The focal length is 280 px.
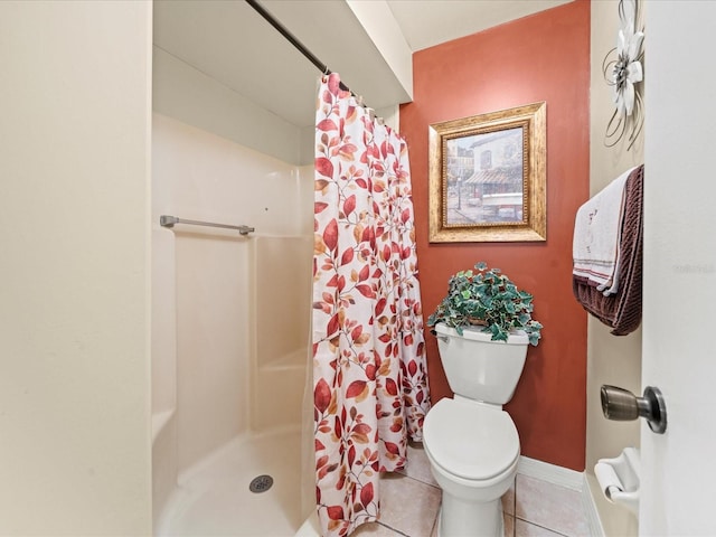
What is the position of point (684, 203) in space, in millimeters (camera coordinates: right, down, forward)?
(402, -81, 349)

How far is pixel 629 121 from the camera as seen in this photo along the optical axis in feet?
2.99

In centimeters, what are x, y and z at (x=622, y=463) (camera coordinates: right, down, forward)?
(71, 52, 76)

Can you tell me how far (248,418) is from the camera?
5.73 ft

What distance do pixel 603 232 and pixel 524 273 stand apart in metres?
0.69

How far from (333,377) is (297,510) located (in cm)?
71

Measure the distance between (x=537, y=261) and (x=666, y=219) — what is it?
1169mm

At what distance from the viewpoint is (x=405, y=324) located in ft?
5.24

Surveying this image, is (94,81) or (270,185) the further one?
(270,185)

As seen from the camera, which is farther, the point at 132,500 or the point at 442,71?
the point at 442,71

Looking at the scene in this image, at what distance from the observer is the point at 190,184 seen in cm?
147

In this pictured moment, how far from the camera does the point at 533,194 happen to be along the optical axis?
1429 millimetres

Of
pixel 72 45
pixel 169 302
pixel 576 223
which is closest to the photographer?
pixel 72 45

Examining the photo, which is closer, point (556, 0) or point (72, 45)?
point (72, 45)

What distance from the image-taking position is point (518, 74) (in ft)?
4.81

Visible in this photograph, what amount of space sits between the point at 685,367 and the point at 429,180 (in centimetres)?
146

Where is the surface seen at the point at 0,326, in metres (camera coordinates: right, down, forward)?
(-0.49, 0.08, 0.39)

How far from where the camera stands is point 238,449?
5.34 ft

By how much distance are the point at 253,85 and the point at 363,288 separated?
1.35 m

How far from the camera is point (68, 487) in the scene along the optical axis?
0.42m

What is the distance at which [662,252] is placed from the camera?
15.8 inches

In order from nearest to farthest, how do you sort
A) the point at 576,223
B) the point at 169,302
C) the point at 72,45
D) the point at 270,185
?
the point at 72,45 < the point at 576,223 < the point at 169,302 < the point at 270,185

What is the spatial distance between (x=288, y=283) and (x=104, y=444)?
1.65 meters
